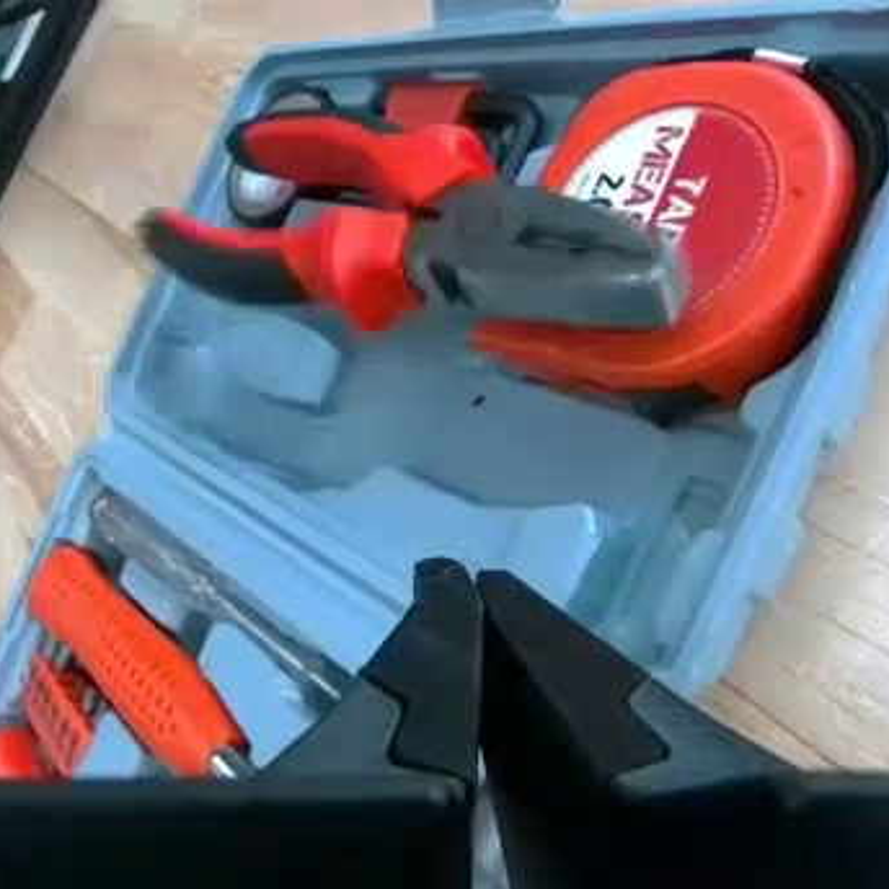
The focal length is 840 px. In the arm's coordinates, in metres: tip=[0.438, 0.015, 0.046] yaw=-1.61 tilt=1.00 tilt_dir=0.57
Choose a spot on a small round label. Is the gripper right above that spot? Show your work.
Small round label: pixel (680, 171)
Spot straight below the gripper: (675, 666)
Gap right in the image ≈ 0.025 m
Gap up in the image ≈ 0.076 m
Image right, in the arm's axes = (cos(yaw), sin(yaw)) = (cos(-1.61), sin(-1.61)) = (-0.039, -0.999)
Image up, in the arm's axes = (-sin(yaw), cos(yaw)) = (0.999, -0.039)
Move = gap right × image right + gap up × image up = 0.025 × (-0.039, -0.999) + 0.076 × (0.999, -0.039) = (0.075, -0.028) m
Target = tip + move = (0.438, 0.015) + (0.075, -0.028) = (0.513, -0.013) m
Distance to move = √(0.075² + (-0.028)²) = 0.080 m
Lined up (within 0.02 m)? 0.080 ≥ 0.02, so no
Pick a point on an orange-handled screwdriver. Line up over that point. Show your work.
Orange-handled screwdriver: pixel (148, 673)
Spot straight below the gripper: (675, 666)
Gap right in the image ≈ -0.123 m
Gap up in the image ≈ 0.008 m
Image right, in the arm's axes = (cos(yaw), sin(yaw)) = (cos(-1.61), sin(-1.61)) = (-0.039, -0.999)
Image up, in the arm's axes = (-sin(yaw), cos(yaw)) = (0.999, -0.039)
Move = gap right × image right + gap up × image up = -0.123 × (-0.039, -0.999) + 0.008 × (0.999, -0.039) = (0.013, 0.123) m
Target = tip + move = (0.438, 0.015) + (0.013, 0.123) = (0.451, 0.138) m
Distance to move = √(0.013² + 0.123²) = 0.124 m
Lined up already (within 0.02 m)? 0.124 ≥ 0.02, so no
